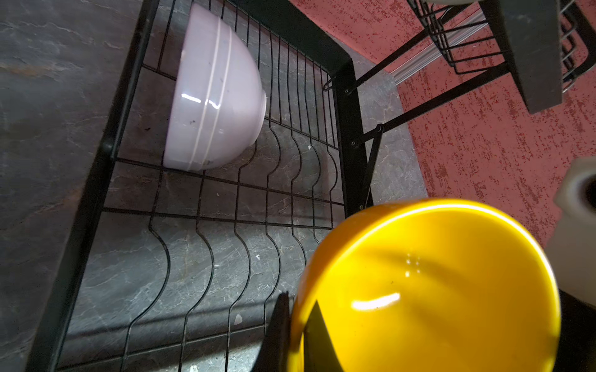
Q1. Who's farther from the camera here, the spot at (536, 192) or the spot at (161, 268)?
A1. spot at (536, 192)

Q2. need distance the spot at (101, 86) to the spot at (86, 15)
Give it in metres. Just the number.
A2. 0.069

Q3. Estimate the camera's range to the spot at (291, 282). Give it in metres. Just the number.
A3. 0.257

Q4. How far does the spot at (85, 113) lie from the point of view of this shot? Give it in metres. Just the number.
A4. 0.177

Q5. Say which is nearer to the lens: the spot at (101, 86) or the spot at (110, 329).
A5. spot at (110, 329)

Q6. How far is the spot at (86, 15) from me, looking through this camera? Give it in metres. Just the number.
A6. 0.196

